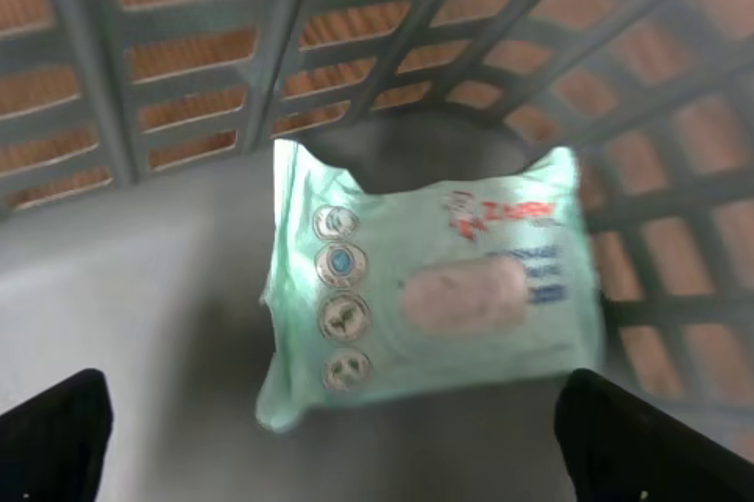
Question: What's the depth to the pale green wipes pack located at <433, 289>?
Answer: 14.5 centimeters

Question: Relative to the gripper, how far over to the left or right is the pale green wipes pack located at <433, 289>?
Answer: 3.1 centimeters to the right

